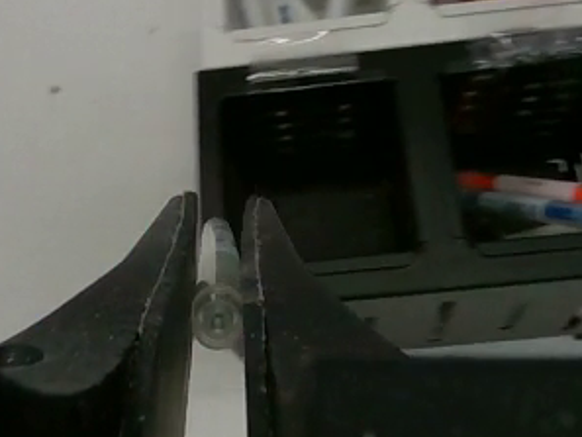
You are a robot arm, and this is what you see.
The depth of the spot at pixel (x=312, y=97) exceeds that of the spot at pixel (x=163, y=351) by twenty-four centimetres.
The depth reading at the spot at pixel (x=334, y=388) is four centimetres.
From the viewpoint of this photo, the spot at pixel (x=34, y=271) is forty-four centimetres away.
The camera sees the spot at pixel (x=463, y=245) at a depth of twenty-nine centimetres.
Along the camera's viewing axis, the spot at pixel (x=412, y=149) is thirty-one centimetres out.
